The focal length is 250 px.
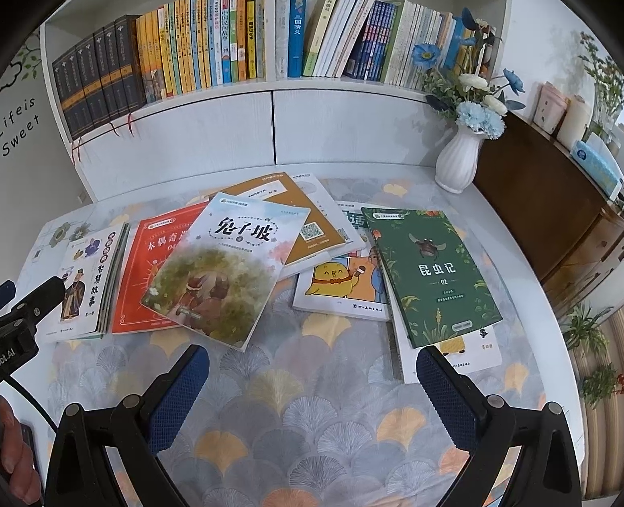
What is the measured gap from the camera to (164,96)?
0.367m

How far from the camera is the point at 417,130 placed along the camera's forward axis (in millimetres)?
474

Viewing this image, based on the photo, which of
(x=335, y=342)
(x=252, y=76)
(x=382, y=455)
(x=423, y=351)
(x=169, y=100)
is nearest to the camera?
(x=423, y=351)

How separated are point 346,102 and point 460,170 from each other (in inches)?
10.61

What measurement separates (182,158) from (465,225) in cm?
58.9

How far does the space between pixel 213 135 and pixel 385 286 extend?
0.422 metres

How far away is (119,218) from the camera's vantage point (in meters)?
0.401

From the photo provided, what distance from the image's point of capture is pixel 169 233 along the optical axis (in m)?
0.349

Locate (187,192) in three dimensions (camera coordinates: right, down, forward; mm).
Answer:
(-248, -126, 443)

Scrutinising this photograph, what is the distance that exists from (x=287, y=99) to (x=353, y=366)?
0.453m

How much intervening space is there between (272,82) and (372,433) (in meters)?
0.540

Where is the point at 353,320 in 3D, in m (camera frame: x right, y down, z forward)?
(0.048, 0.077, 0.277)

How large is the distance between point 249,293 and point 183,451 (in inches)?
7.82

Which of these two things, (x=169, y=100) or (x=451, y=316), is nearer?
(x=451, y=316)

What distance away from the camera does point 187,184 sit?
1.531 feet

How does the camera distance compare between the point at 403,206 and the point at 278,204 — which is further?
the point at 403,206

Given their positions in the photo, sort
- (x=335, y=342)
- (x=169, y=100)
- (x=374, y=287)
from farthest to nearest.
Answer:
(x=169, y=100), (x=374, y=287), (x=335, y=342)

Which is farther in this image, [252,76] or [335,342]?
[252,76]

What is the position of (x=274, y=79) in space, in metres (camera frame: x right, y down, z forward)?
(-0.067, -0.318, 0.365)

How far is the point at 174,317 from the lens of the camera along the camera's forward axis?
0.820 ft

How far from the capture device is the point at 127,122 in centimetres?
34.3

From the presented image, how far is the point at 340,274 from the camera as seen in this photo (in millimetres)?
310

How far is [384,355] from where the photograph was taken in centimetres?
25.1
